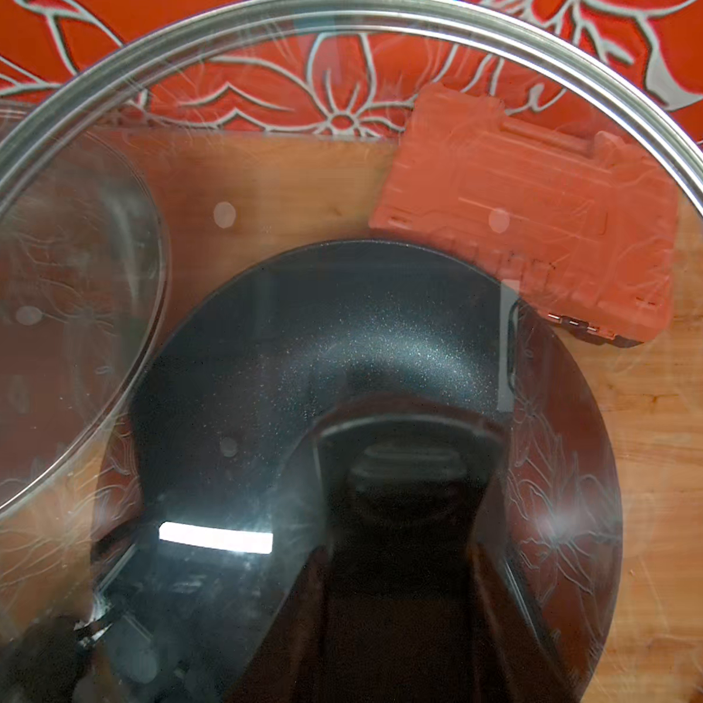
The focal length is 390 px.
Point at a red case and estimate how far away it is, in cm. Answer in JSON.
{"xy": [524, 218], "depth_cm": 34.9}
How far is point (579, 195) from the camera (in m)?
0.36
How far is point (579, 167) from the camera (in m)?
0.37
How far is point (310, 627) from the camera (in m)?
0.07
